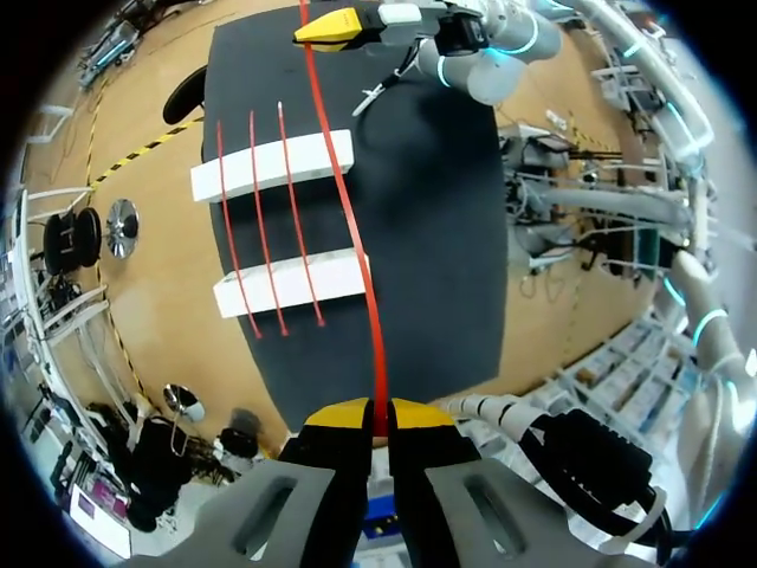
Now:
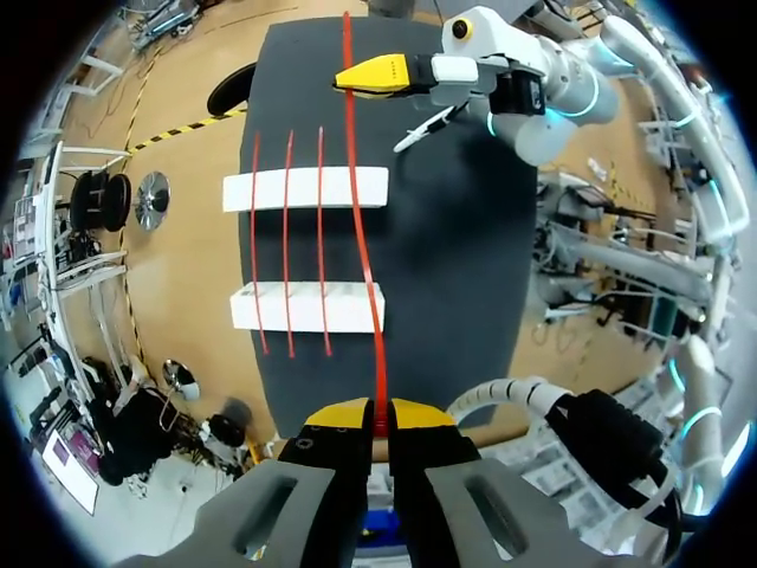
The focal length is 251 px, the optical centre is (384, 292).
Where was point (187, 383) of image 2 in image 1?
[191, 405]
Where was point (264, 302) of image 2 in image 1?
[248, 283]
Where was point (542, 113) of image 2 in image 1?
[486, 46]
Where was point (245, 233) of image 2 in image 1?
[219, 224]
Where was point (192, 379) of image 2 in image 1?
[194, 399]
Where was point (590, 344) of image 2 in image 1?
[580, 290]
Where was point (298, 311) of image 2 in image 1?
[283, 285]
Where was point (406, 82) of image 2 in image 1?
[358, 27]
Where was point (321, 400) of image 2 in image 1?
[322, 387]
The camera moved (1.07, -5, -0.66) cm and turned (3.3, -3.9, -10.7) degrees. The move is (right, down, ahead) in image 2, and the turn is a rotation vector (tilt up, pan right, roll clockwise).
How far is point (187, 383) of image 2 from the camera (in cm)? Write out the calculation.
Same point in image 1: (191, 405)
Lens distortion: too large to triangulate
Estimated depth ~ 137.2 cm
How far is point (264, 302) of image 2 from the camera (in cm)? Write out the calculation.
Same point in image 1: (248, 283)
Lens distortion: too large to triangulate
Estimated depth ~ 40.1 cm
